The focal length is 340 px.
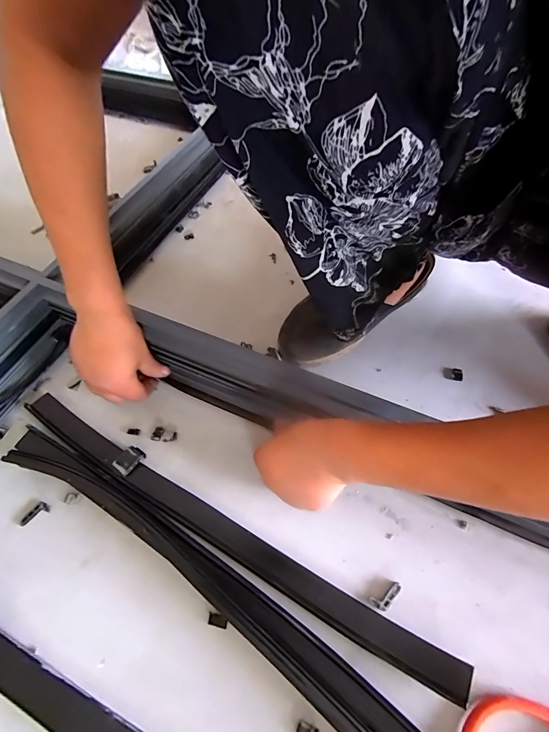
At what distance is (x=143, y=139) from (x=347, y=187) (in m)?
0.833

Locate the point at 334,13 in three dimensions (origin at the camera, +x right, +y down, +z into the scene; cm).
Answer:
(2.1, -12.0, 11.7)

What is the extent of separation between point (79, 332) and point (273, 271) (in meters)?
0.312

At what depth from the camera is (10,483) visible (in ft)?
1.310

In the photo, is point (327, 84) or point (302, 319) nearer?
point (327, 84)

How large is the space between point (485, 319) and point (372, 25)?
46.3cm

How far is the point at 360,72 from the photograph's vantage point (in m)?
0.130

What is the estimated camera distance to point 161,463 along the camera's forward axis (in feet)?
1.323

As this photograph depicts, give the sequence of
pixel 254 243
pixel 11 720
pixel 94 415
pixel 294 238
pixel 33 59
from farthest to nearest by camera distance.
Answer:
pixel 254 243, pixel 94 415, pixel 11 720, pixel 33 59, pixel 294 238

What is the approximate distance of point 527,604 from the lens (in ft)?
1.063

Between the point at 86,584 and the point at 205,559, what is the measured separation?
0.386ft

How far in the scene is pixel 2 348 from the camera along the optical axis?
426 mm

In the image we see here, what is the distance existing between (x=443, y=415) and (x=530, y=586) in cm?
18.1

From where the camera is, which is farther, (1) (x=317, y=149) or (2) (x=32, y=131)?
(2) (x=32, y=131)

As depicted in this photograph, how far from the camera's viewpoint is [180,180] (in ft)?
2.022

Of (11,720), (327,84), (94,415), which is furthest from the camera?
(94,415)

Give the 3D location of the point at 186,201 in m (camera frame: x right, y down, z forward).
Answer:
(-0.163, -0.304, 0.632)

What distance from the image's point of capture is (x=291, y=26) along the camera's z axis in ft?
0.393

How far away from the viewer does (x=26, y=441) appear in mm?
412

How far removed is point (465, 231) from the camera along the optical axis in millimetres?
321

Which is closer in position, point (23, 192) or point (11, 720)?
point (11, 720)

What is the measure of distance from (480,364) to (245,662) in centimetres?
42.6

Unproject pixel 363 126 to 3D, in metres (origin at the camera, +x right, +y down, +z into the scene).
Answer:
(0.038, -0.102, 0.147)
